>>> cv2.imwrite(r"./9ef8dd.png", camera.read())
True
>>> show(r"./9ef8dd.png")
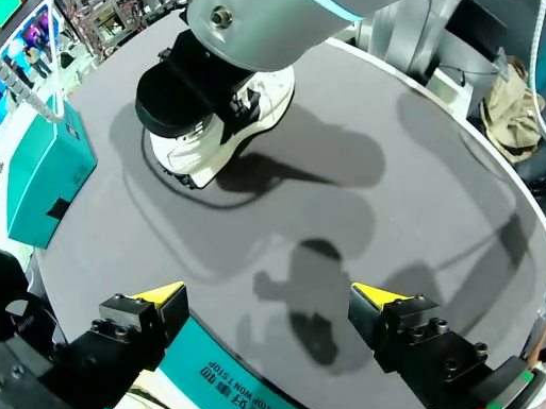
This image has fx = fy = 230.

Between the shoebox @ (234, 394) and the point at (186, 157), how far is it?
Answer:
30.9 centimetres.
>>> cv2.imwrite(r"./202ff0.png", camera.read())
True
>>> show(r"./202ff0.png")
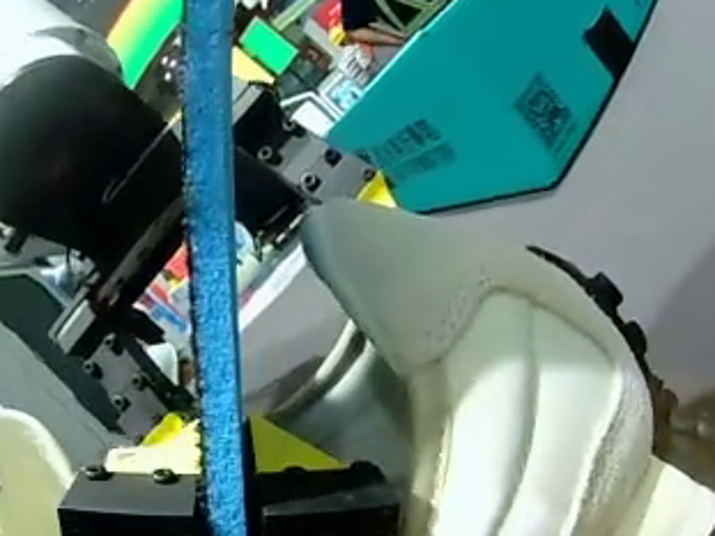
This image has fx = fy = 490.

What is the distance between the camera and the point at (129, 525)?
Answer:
6.8 centimetres.
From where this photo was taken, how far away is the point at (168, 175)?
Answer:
17.6 centimetres.
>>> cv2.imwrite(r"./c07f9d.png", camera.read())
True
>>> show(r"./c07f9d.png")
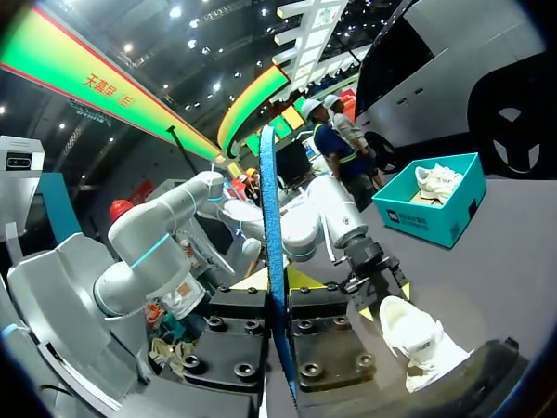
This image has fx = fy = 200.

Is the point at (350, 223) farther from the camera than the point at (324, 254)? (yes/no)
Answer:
No.
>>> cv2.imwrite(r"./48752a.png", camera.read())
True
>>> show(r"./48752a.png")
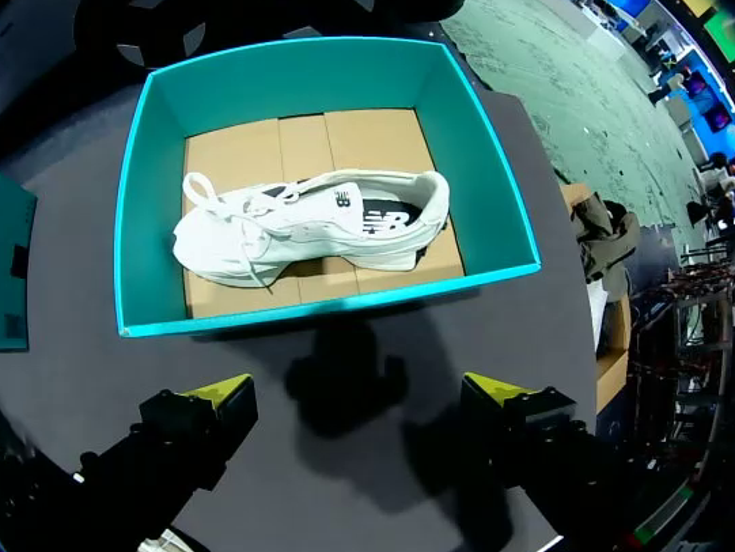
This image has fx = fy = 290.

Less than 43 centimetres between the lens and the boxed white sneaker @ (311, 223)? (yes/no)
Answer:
Yes.
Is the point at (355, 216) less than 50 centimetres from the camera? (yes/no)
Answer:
Yes.
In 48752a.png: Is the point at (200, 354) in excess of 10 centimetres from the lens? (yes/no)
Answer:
Yes.
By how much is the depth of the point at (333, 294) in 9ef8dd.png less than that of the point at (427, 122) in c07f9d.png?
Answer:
136.7 centimetres.
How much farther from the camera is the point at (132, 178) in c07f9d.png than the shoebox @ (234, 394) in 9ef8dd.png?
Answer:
585.1 centimetres.
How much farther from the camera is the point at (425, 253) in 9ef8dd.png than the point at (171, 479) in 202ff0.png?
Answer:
20.1 centimetres.
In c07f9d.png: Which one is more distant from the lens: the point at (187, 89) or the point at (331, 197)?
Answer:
The point at (187, 89).
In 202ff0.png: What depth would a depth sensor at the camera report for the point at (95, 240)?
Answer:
17.3 centimetres.
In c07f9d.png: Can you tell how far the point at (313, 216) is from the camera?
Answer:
45.7 centimetres.
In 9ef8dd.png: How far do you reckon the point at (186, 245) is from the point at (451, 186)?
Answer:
46.0 centimetres.
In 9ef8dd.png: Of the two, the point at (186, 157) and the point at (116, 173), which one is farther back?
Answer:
The point at (116, 173).
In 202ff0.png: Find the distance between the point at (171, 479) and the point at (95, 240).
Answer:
12.7 centimetres.
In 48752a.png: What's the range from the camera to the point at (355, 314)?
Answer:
33.4 centimetres.
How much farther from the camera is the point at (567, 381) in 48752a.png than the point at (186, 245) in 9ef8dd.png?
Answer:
5.0 centimetres.
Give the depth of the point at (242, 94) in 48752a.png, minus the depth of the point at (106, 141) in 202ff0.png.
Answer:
13.7 centimetres.
